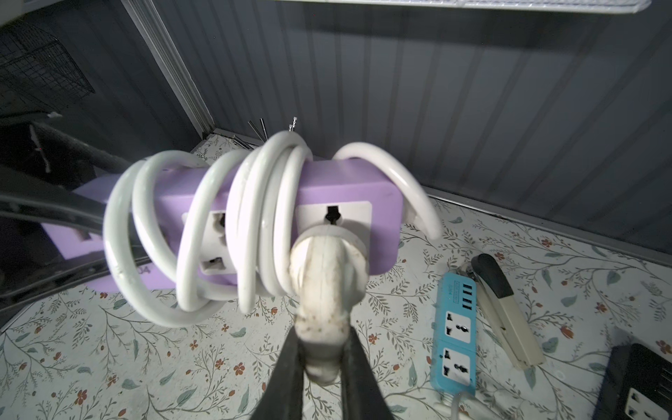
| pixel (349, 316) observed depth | 8.3 cm |
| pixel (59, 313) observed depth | 45.7 cm |
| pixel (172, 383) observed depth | 37.3 cm |
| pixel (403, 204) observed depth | 10.5 cm |
